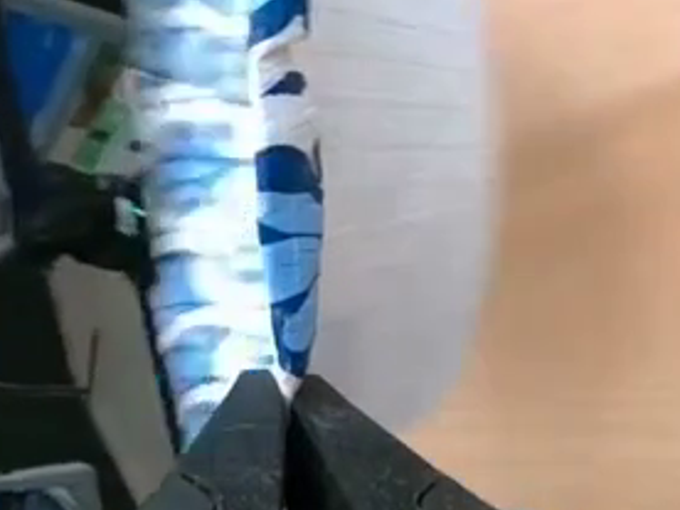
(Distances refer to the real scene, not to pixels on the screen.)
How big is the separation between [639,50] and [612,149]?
26mm

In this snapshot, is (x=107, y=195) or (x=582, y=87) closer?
(x=582, y=87)

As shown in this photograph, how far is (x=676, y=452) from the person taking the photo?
7.68 inches

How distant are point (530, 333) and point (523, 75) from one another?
75mm

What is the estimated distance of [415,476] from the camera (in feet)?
0.246

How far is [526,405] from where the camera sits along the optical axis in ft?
0.740

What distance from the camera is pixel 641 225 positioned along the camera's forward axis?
0.210m

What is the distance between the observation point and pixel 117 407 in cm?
252.5

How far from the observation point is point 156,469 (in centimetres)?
225.7

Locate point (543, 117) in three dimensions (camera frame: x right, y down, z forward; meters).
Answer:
(0.055, -0.038, 0.236)

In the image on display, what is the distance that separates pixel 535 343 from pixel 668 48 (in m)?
0.081

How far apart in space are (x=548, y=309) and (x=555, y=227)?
22 mm

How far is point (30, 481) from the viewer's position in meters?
1.590

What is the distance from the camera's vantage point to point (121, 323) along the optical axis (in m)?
2.573

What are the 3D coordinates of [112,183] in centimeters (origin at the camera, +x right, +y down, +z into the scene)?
(-19.4, -6.1, 66.1)

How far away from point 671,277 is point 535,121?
6.0 centimetres

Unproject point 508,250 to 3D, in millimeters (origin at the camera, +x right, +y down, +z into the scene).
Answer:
(47, -1, 237)

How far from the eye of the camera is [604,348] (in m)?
0.213

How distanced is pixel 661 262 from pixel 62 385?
2.871 m
